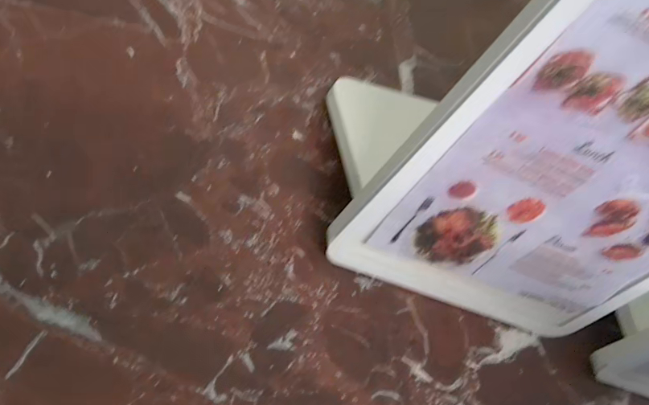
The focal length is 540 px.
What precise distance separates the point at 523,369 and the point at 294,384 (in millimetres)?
151

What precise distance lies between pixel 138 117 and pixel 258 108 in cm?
7.1

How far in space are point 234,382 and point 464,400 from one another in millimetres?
134

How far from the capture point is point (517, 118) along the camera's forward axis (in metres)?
0.234

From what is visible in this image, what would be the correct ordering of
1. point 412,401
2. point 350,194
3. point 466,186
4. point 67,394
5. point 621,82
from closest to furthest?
point 67,394 < point 621,82 < point 466,186 < point 412,401 < point 350,194

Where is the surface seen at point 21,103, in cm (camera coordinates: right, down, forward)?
(-14.1, -4.4, 23.0)

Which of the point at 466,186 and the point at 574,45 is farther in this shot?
the point at 466,186

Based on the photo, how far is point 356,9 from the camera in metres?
0.385

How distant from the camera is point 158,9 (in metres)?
0.295

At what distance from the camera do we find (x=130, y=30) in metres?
0.279

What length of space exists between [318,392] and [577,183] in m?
0.144

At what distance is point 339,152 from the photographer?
32.5 centimetres

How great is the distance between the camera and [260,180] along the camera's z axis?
0.288 metres

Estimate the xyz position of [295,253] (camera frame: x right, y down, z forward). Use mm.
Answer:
(-17, 25, 282)

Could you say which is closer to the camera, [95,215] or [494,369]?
[95,215]

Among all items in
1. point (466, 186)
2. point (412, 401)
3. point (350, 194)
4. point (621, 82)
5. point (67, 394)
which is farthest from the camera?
point (350, 194)

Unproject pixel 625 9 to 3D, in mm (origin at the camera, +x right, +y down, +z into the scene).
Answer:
(94, -58, 204)

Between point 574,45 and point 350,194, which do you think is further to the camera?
point 350,194

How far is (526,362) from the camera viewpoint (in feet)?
1.124

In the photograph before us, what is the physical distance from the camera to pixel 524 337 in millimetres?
350

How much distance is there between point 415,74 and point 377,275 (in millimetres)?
150

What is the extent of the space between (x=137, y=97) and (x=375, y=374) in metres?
0.179

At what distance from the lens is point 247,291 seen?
0.849 ft
